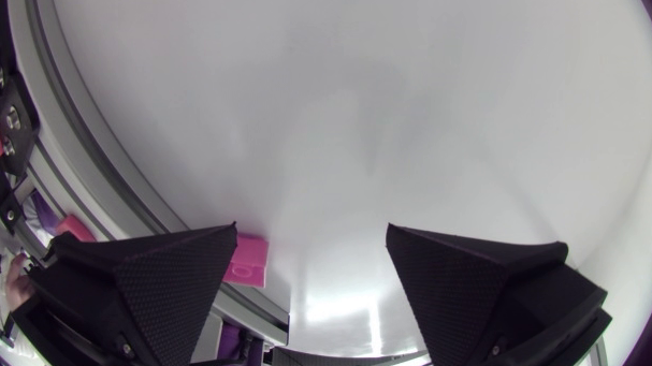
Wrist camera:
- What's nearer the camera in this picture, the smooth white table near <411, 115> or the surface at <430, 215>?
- I'd say the smooth white table near <411, 115>.
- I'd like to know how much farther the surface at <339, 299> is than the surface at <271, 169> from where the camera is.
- Looks like 100 mm.
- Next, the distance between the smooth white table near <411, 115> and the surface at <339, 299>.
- 187 mm or so.
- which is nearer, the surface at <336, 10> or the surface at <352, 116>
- The surface at <336, 10>, it seems.
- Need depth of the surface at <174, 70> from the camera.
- Estimated at 84 mm.
